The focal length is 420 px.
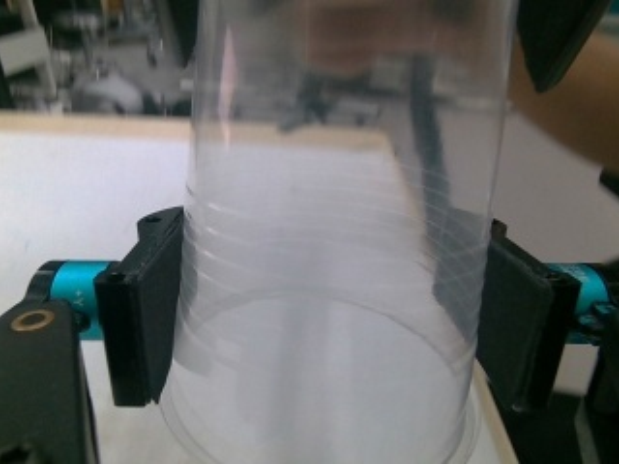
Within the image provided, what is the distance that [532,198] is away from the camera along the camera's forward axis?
1.573 meters

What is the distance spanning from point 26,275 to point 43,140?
0.252 meters

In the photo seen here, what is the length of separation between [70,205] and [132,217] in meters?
0.060

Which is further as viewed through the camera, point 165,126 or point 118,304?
point 165,126

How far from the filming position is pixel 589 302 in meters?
0.084

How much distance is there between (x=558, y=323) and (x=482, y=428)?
0.169 m

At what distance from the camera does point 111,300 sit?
0.228 ft

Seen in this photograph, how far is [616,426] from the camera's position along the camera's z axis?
6.6 cm

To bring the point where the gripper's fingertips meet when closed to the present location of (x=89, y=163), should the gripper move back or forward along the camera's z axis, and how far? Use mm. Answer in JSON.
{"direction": "forward", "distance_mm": 309}

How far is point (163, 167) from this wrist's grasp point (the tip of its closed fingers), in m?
0.361

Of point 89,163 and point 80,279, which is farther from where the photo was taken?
point 89,163

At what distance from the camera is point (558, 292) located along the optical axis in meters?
0.078

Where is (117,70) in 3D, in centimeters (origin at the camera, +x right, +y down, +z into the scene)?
(-127.1, -106.7, 267.2)

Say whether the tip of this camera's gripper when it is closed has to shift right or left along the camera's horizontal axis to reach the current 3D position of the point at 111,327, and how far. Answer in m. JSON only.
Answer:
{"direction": "left", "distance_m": 0.036}

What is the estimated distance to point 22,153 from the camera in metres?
0.432

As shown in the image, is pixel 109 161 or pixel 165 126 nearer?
pixel 109 161

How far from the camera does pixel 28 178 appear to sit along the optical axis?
389mm

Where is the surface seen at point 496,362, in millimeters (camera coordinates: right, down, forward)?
(39, 27, 90)

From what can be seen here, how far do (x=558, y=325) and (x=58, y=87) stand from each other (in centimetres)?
295.3

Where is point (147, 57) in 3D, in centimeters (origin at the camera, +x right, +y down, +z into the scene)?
(-121.8, -131.9, 306.8)

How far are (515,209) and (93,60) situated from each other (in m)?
2.741

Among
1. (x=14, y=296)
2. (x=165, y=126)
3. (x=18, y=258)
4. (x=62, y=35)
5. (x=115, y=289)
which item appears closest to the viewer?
(x=115, y=289)

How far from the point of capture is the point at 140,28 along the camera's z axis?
11.288 feet

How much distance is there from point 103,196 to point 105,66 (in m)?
2.872

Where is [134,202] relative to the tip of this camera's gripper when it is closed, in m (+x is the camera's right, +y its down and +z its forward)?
(-0.160, -0.035, 0.255)

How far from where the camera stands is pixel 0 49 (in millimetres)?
1938

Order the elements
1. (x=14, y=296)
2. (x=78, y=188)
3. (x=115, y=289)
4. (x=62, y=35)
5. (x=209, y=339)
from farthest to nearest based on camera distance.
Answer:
(x=62, y=35)
(x=78, y=188)
(x=14, y=296)
(x=209, y=339)
(x=115, y=289)
